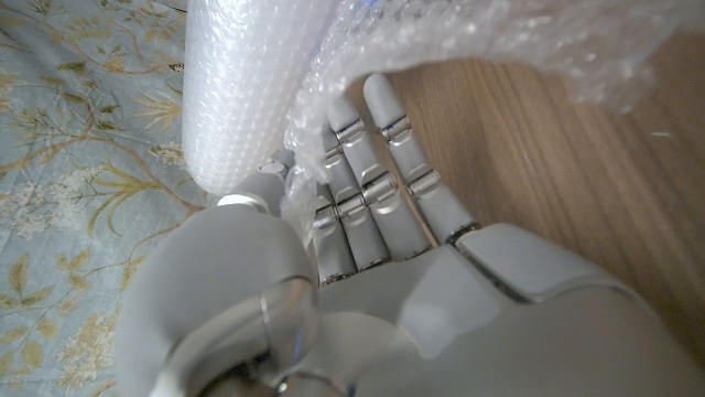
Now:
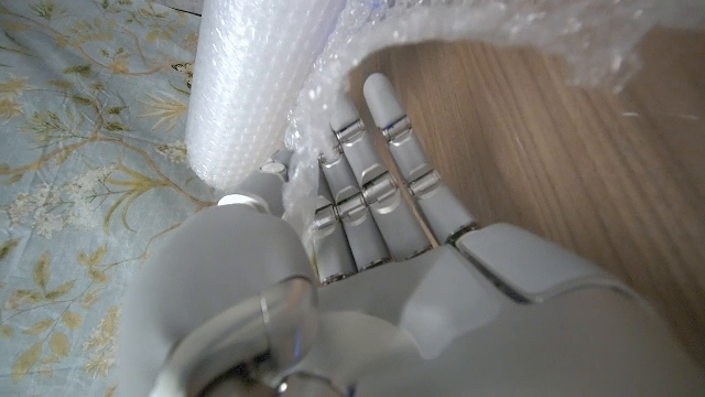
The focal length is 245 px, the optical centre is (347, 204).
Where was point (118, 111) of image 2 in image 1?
[111, 110]
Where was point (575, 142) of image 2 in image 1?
[593, 162]
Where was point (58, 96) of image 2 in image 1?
[50, 93]
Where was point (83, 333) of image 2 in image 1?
[58, 343]
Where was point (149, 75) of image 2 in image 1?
[145, 74]
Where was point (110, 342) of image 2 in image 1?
[87, 353]
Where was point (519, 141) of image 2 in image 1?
[527, 158]
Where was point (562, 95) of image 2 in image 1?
[577, 109]
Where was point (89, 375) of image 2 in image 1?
[62, 389]
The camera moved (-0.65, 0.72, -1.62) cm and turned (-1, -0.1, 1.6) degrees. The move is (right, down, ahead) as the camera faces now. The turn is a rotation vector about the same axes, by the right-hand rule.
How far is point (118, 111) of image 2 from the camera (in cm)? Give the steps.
Same point in image 1: (111, 110)
Lens distortion: small, but non-square pixels can throw off triangulation
Depth ≈ 51.7 cm
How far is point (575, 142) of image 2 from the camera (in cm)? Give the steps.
Same point in image 1: (593, 162)
Lens distortion: small
With the camera's turn undone = (593, 162) rotated by (1, 0.1, -1.6) degrees = (593, 151)
Disparity in x = 593 − 575 = 18 px
Pixels from centre = 593 − 347 = 246 px
Depth = (focal length × move right − pixels from centre × move ahead) / disparity = (245 × (-0.65) − 246 × (-1.62)) / 18 = (-159.25 − (-398.52)) / 18 = 239.27 / 18 = 13.3 cm
